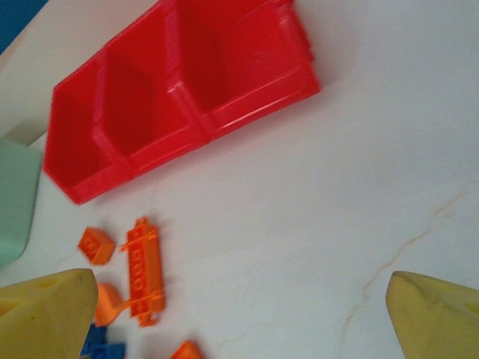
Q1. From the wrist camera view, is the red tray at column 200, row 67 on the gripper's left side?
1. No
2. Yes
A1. 2

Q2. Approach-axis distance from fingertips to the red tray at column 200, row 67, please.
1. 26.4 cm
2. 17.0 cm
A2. 1

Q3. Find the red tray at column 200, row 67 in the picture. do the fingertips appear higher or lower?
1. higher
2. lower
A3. 2

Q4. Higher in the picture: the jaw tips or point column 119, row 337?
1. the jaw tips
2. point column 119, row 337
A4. 1

